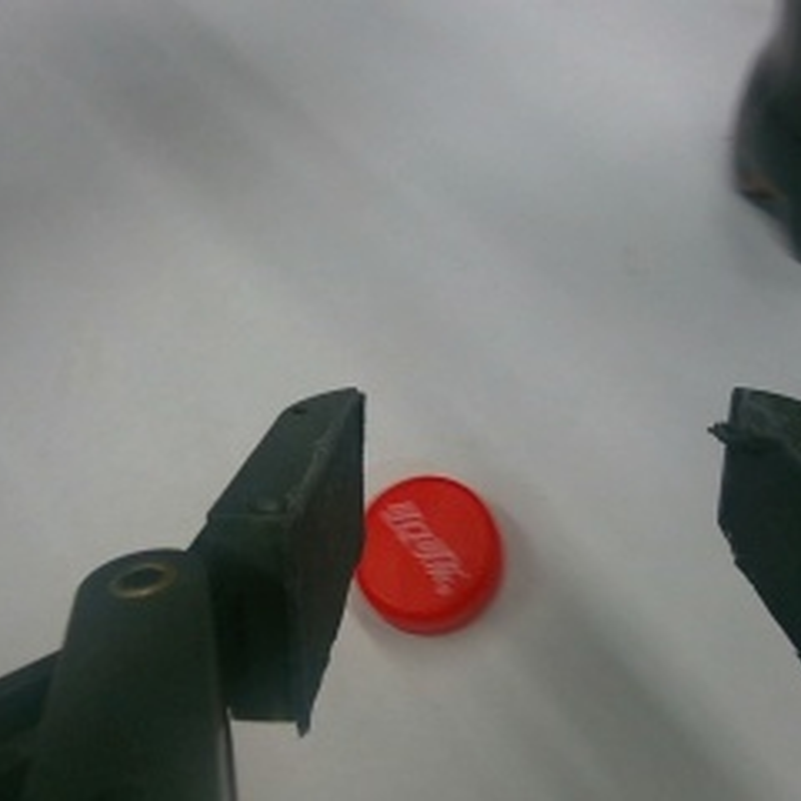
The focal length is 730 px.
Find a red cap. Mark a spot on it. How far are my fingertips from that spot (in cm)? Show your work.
Where the fingertips would meet: pixel (536, 442), depth: about 11.2 cm
Red cap: pixel (428, 555), depth: about 14.3 cm
Ahead = object depth - fingertip depth = 14.3 - 11.2 = 3.1 cm
Right of the fingertips: about -1.9 cm
Down from the fingertips: about 2.4 cm
Distance = sqrt(ahead^2 + right^2 + down^2) = sqrt(3.1^2 + (-1.9)^2 + 2.4^2) = 4.4 cm
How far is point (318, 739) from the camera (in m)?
0.14
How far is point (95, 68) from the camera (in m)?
0.23
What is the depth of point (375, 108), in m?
0.21
